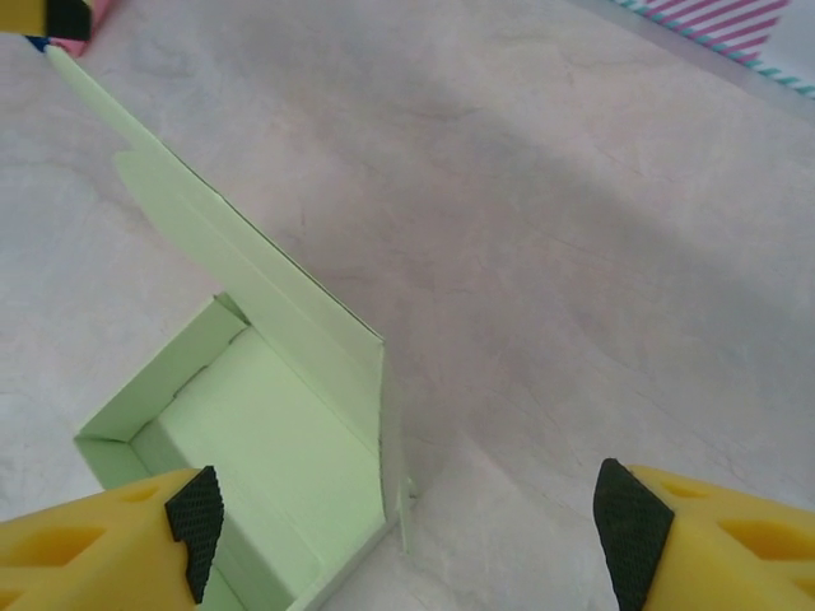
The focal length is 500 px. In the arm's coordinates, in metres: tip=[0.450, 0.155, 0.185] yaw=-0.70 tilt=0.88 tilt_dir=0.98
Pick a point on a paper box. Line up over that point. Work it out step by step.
Paper box: at (264, 393)
Spot straight below the gripper: (453, 515)
Offset right in the image ≈ -0.108 m
Offset up in the image ≈ 0.066 m
Image right, in the arm's axes = (cos(yaw), sin(yaw)) = (cos(-0.70), sin(-0.70)) = (0.765, -0.644)
Image up, in the arm's axes = (-sin(yaw), cos(yaw)) = (0.644, 0.765)
Move = offset right × image right + offset up × image up = -0.108 × (0.765, -0.644) + 0.066 × (0.644, 0.765) = (-0.040, 0.120) m
New position = tip + move = (0.450, 0.155) + (-0.040, 0.120) = (0.410, 0.275) m
Distance to move = √((-0.040)² + 0.120²) = 0.126 m
Lined up already (within 0.02 m)? 0.126 ≥ 0.02, so no
